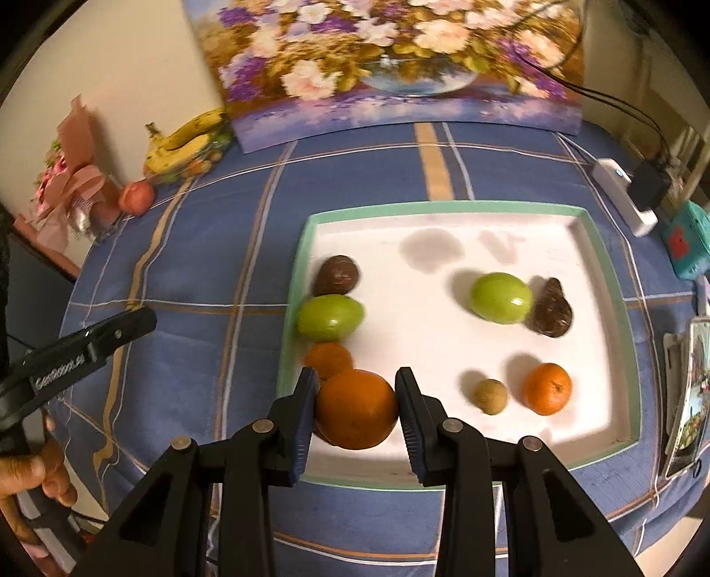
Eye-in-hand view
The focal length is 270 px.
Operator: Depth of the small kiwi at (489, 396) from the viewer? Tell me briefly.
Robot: Estimated at 161 millimeters.
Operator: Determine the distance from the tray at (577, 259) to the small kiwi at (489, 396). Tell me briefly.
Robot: roughly 176 millimeters
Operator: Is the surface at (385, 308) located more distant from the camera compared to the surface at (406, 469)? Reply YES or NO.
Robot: YES
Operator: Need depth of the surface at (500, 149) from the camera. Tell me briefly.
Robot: Estimated at 280 millimeters.
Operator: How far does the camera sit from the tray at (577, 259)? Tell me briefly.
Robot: Roughly 203 millimeters from the viewpoint.
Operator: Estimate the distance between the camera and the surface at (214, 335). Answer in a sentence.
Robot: The camera is 257 millimeters from the surface at (214, 335).
